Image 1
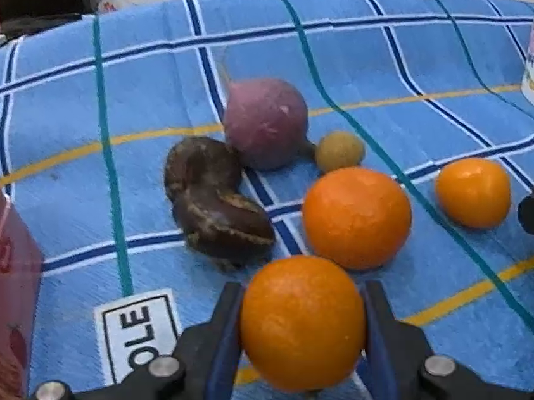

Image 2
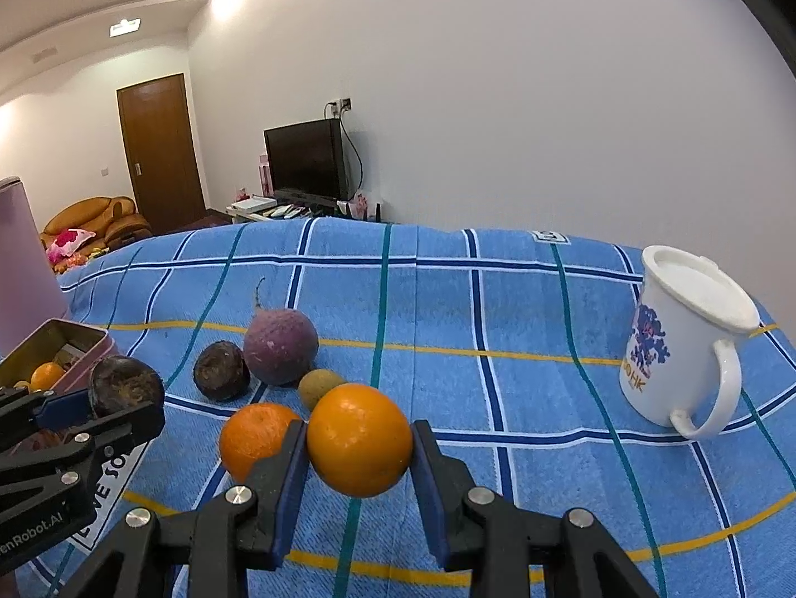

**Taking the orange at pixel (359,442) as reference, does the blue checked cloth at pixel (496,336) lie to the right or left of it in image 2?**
right

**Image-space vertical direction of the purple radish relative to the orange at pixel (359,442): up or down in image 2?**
up

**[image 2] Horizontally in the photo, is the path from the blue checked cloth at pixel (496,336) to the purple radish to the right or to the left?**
left

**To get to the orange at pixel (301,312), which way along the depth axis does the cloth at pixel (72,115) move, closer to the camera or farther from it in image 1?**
closer

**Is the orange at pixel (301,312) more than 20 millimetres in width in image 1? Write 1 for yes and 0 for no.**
1

